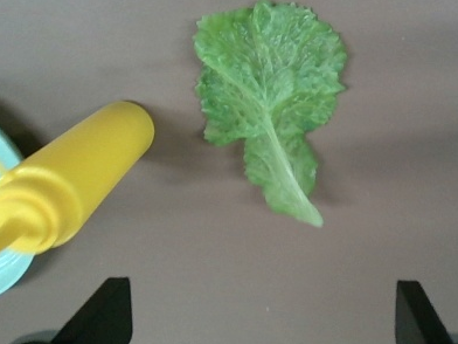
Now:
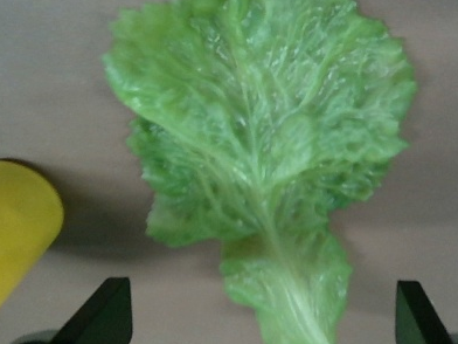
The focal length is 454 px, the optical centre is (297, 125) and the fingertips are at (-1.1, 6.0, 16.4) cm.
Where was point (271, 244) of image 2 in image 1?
[273, 139]
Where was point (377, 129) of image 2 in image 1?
[327, 77]
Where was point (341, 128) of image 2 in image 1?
[308, 76]
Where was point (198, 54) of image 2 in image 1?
[236, 40]
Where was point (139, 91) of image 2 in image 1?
[210, 53]
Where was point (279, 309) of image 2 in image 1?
[277, 178]
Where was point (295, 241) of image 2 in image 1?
[285, 143]
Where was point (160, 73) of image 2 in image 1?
[219, 46]
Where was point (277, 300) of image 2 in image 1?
[275, 173]
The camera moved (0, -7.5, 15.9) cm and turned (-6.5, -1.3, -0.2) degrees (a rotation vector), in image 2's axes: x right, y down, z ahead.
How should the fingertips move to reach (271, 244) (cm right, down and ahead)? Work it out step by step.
Same point in image 1: (273, 139)
Lens distortion: small
Corrected for the turn = (273, 139) rotated by (6.5, 1.3, 0.2) degrees = (283, 87)
Parallax in y = 87 - 244 = -157 px
Pixels from centre = 87 - 125 = -38 px
Depth = (focal length × move down - pixels from centre × move ahead) / parallax = (454 × (-7.5) - (-38) × 15.9) / (-157) = (-3405 - (-604.2)) / (-157) = -2800.8 / (-157) = 17.8 cm
Right of the camera = (x - centre x) × depth / focal length = (271 - 297) × 17.8 / 454 = -1.0 cm
Down from the camera = (y - centre y) × depth / focal length = (244 - 125) × 17.8 / 454 = 4.7 cm
Offset = (right, down, depth) - fingertips = (-1.0, 4.7, 17.8) - (-1.1, 6.0, 16.4) = (0.1, -1.3, 1.4) cm
Would closing now pinch that exact spot? no
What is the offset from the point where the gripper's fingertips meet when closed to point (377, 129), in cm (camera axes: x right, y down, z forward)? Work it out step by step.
Same point in image 1: (327, 77)
Lens distortion: small
Corrected for the turn = (327, 77) rotated by (6.5, 1.3, 0.2) degrees = (338, 24)
Parallax in y = 24 - 129 = -105 px
Pixels from centre = 24 - 125 = -101 px
Depth = (focal length × move down - pixels from centre × move ahead) / parallax = (454 × (-7.5) - (-101) × 15.9) / (-105) = (-3405 - (-1605.9)) / (-105) = -1799.1 / (-105) = 17.1 cm
Right of the camera = (x - centre x) × depth / focal length = (377 - 297) × 17.1 / 454 = 3.0 cm
Down from the camera = (y - centre y) × depth / focal length = (129 - 125) × 17.1 / 454 = 0.2 cm
Offset = (right, down, depth) - fingertips = (3.0, 0.2, 17.1) - (-1.1, 6.0, 16.4) = (4.1, -5.8, 0.7) cm
Would closing now pinch that exact spot? no
